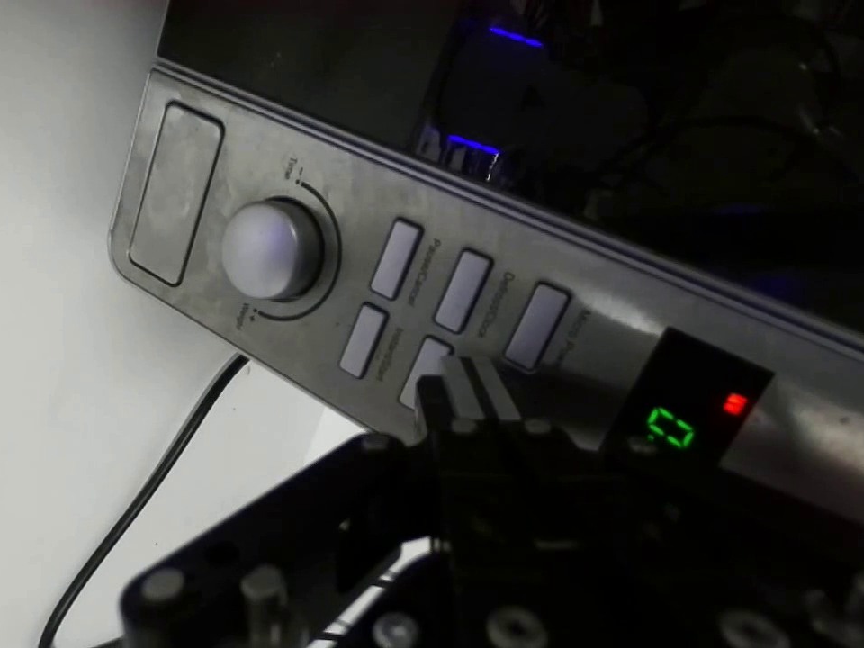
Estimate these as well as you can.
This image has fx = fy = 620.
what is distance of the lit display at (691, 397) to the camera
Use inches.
From the viewpoint of this photo, the lit display at (691, 397) is 5.8 inches away.
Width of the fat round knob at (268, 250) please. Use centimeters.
To fit around the fat round knob at (268, 250), the fingers should spread 3.2 centimeters.
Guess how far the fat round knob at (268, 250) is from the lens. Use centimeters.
Looking through the camera, the fat round knob at (268, 250) is about 18.4 centimeters away.
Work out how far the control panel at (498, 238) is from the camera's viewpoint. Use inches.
The distance from the camera to the control panel at (498, 238) is 6.4 inches.
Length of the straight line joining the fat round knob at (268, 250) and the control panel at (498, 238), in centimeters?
The Euclidean distance from the fat round knob at (268, 250) to the control panel at (498, 238) measures 6.6 centimeters.
